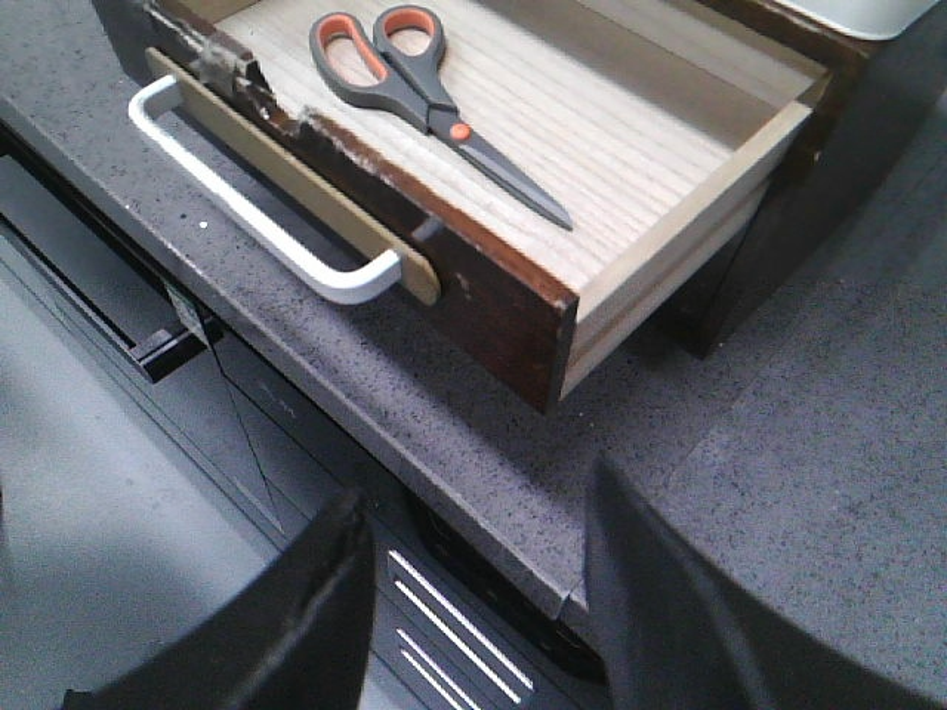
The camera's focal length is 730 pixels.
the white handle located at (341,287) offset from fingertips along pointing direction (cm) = 17
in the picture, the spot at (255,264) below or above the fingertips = above
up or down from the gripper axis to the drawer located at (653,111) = up
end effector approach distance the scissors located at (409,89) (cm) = 30
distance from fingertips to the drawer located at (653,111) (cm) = 32
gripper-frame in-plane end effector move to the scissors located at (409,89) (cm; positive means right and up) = (-4, 6)
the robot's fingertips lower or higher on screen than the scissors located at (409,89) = lower
